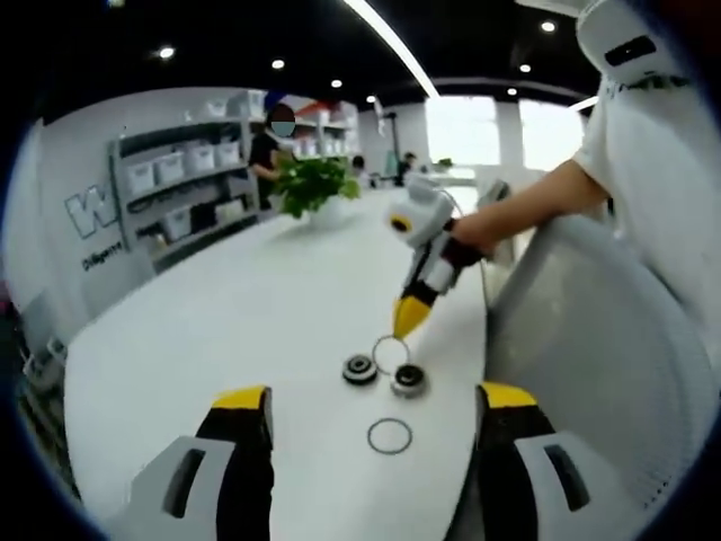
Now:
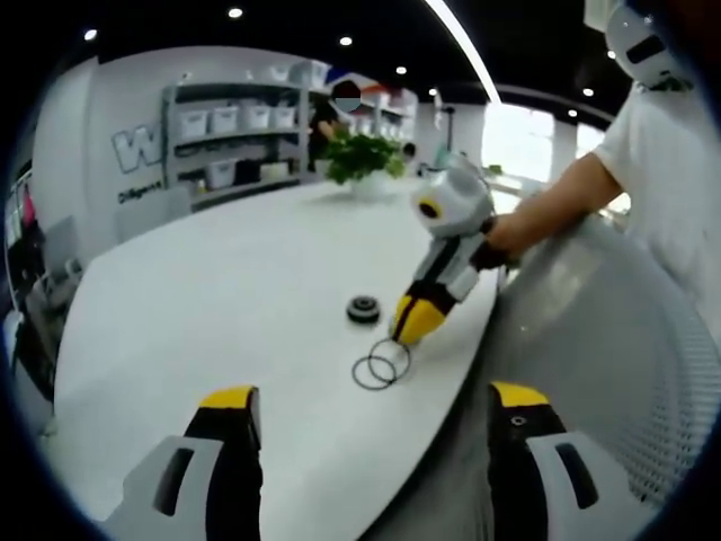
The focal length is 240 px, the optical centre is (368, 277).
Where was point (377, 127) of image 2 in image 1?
[323, 146]
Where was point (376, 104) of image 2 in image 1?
[317, 122]
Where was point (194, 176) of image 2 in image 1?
[151, 230]
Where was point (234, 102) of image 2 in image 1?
[178, 146]
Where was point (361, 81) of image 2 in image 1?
[296, 103]
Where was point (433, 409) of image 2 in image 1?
[456, 453]
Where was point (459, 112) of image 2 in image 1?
[400, 114]
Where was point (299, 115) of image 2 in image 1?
[243, 149]
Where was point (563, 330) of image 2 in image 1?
[565, 344]
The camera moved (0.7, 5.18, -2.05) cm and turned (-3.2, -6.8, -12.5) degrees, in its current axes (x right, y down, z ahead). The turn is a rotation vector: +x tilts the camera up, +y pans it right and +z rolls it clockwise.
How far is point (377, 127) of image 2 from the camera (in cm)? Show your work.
In image 1: (323, 146)
Lens distortion: too large to triangulate
Estimated depth ≈ 315.8 cm
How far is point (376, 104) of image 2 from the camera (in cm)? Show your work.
In image 1: (317, 122)
Lens distortion: too large to triangulate
Estimated depth ≈ 289.9 cm
